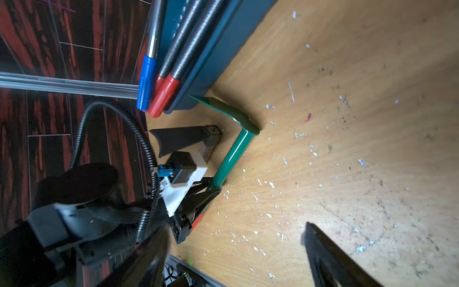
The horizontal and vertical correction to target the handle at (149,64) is 0.172 metres left and 0.075 metres up.
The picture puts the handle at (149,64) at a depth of 0.325 metres.
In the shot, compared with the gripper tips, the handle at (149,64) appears higher.
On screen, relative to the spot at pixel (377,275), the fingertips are higher.
